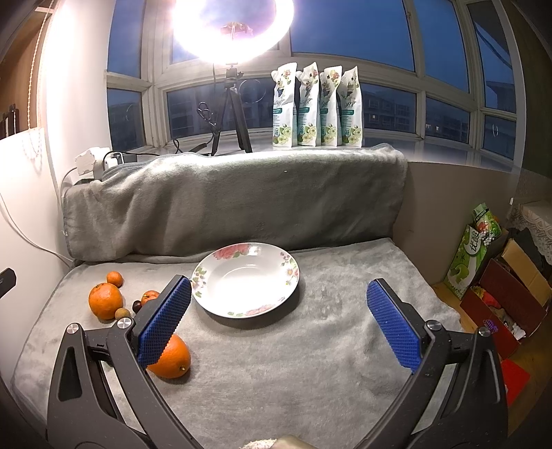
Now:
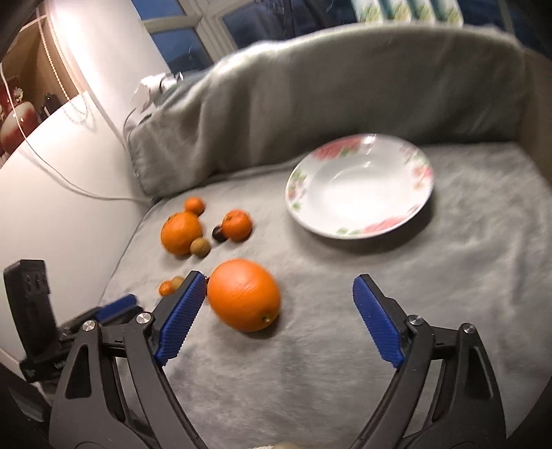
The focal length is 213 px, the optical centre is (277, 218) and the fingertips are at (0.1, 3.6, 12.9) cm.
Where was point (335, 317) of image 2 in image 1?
[229, 369]
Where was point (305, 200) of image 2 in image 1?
[204, 289]
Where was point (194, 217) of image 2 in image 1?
[116, 289]
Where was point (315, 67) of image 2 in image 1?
[225, 187]
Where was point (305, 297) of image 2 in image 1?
[206, 357]
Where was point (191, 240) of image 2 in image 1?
[115, 309]
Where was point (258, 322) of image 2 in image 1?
[176, 370]
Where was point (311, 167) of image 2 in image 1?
[210, 264]
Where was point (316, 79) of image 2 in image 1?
[224, 197]
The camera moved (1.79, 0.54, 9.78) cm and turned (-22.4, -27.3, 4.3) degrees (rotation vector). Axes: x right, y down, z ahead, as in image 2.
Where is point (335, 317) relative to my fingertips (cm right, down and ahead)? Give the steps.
Match in image 1: (229, 369)
Lens distortion: too large to triangulate
Depth ≈ 16.3 cm
Right of the camera ≈ 4.9 cm
Down from the camera ≈ 8.5 cm
From the fingertips = (right, down, depth) − fingertips = (4.9, 8.5, 16.3) − (0.1, 3.6, 12.9) = (4.8, 4.9, 3.4) cm
Would the fingertips close on that exact spot? no
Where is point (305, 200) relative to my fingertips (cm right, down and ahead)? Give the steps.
Match in image 1: (204, 289)
Lens distortion: small
With the camera's turn undone = (204, 289) rotated by (22.4, 27.3, -4.3) degrees = (312, 202)
Disparity in x = 312 − 305 = 7 px, too small to triangulate
Depth ≈ 25.2 cm
Right of the camera = (x − centre x) × depth / focal length = (305 − 277) × 25.2 / 213 = 3.3 cm
Down from the camera = (y − centre y) × depth / focal length = (200 − 218) × 25.2 / 213 = -2.1 cm
From the fingertips = (right, down, depth) − fingertips = (3.3, -2.1, 25.2) − (0.1, 3.6, 12.9) = (3.2, -5.7, 12.3) cm
Would the fingertips close on that exact spot? no
